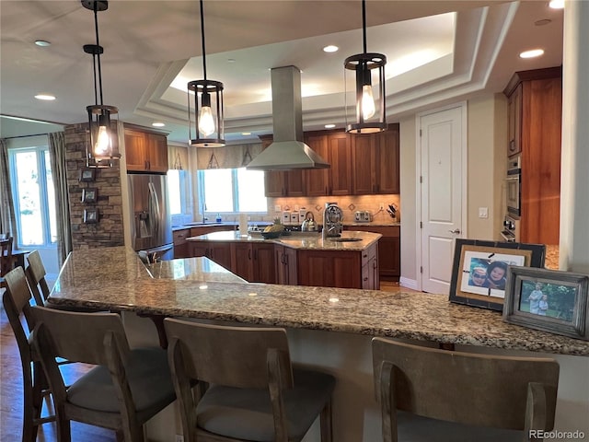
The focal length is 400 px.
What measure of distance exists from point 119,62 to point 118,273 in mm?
1659

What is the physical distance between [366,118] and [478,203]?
369 cm

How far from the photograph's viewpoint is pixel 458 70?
4.08 m

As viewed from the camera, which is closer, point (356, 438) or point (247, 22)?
point (356, 438)

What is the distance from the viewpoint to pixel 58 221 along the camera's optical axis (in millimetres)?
6125

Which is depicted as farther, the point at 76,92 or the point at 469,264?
the point at 76,92

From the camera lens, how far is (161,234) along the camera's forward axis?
6.09 meters

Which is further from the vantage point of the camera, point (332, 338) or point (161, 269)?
point (161, 269)

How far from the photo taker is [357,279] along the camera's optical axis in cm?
410

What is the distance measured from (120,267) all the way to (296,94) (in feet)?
10.4

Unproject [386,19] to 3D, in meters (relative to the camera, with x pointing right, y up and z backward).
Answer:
(0.54, 1.18, -2.35)

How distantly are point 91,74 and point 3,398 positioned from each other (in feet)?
8.34

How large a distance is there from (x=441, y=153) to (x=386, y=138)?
132 centimetres

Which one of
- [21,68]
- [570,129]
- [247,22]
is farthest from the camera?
[21,68]

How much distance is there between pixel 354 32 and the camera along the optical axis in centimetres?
373

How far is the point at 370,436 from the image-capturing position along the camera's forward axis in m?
1.63

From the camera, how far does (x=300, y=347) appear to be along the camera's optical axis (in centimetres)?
168

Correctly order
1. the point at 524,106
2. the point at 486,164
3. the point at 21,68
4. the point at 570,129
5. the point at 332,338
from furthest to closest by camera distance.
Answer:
the point at 486,164 → the point at 524,106 → the point at 21,68 → the point at 332,338 → the point at 570,129

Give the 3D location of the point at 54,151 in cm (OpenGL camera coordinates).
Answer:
(-373, 108, -620)

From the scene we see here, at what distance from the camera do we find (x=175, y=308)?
1532 mm

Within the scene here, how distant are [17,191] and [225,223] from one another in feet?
12.4

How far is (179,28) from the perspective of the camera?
7.79 feet

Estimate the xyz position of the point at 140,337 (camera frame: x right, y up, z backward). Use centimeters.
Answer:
(-80, -60, -206)
